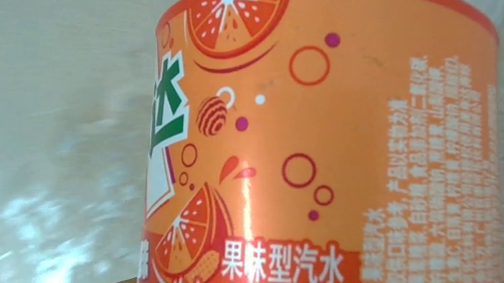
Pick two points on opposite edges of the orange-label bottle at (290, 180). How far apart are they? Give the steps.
Actual span ≈ 6.1 cm
Endpoints: (146, 180), (499, 180)
Apparent span = 499 − 146 = 353 px
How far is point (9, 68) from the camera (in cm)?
17.1
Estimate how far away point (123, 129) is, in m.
0.17
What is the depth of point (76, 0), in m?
0.18
